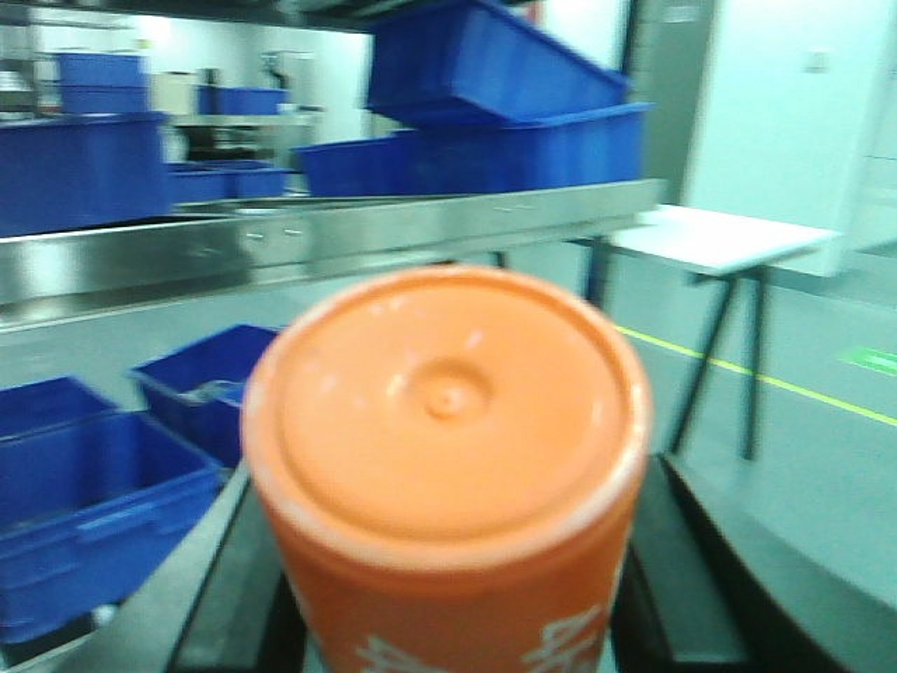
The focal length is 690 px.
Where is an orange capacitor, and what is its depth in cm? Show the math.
Location: (449, 449)
Opposite edges: (250, 468), (645, 468)
Size in the image = 645 - 250 = 395 px
True size ~ 4.4 cm
Depth = focal length * true size / size in the image = 690 * 4.4 / 395 = 7.7 cm
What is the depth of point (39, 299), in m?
0.760
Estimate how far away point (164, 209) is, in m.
0.964
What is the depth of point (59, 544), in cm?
112.2
